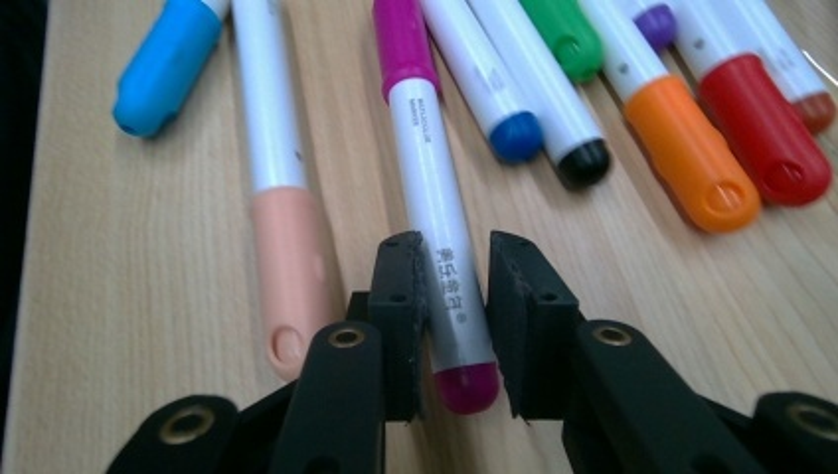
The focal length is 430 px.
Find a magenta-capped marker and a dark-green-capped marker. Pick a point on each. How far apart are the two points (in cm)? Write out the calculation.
Magenta-capped marker: pixel (406, 60), depth ~ 12.9 cm
Dark-green-capped marker: pixel (578, 46), depth ~ 13.1 cm
Gap across the image ~ 5.3 cm
Depth gap = 13.1 - 12.9 = 0.2 cm
Distance = sqrt(gap across the image**2 + depth gap**2) = sqrt(5.3**2 + 0.2**2) = 5.3 cm
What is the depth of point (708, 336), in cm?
11.1
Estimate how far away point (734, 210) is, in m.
0.11
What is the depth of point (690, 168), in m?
0.12
